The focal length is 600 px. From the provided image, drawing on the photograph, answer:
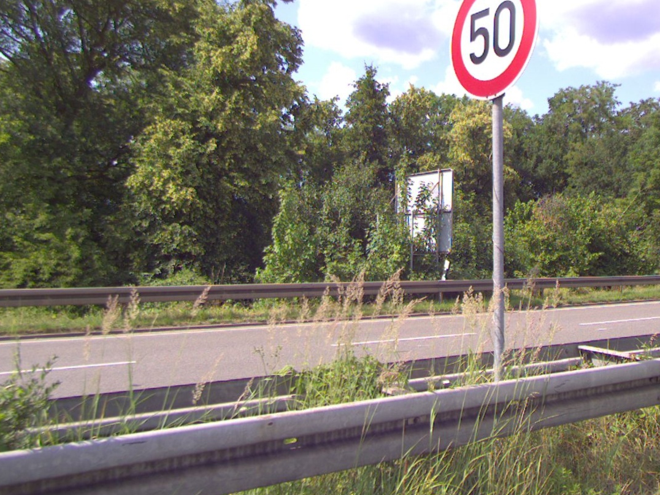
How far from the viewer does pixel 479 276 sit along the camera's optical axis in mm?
16824

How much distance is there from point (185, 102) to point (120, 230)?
15.2 feet

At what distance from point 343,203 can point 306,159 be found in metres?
37.1

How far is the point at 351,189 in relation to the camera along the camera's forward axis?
63.7ft

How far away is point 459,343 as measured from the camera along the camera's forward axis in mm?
8995

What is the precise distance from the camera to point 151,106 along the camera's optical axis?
2093 cm

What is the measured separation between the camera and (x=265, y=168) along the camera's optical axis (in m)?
21.0

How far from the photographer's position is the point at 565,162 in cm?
5476

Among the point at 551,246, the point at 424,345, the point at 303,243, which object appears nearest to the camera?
the point at 424,345

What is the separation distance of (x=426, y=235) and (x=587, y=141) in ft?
131

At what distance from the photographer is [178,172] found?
64.5ft

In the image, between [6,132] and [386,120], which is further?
[386,120]

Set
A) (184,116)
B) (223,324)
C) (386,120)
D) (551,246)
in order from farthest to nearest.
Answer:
(386,120)
(551,246)
(184,116)
(223,324)

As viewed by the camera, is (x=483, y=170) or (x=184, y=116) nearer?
(x=184, y=116)

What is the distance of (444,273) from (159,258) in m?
9.36

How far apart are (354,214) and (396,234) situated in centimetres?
237

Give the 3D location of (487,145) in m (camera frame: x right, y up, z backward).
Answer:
(12.38, 7.67, -46.35)

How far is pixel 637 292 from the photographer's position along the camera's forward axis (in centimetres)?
1976

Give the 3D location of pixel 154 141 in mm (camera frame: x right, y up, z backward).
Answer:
(-5513, 3216, -19747)

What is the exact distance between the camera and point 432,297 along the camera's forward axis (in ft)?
53.0

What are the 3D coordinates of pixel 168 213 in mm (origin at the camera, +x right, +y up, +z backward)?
(-5080, 1050, -19829)

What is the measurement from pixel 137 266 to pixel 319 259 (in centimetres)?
627

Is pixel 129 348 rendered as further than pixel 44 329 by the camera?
No
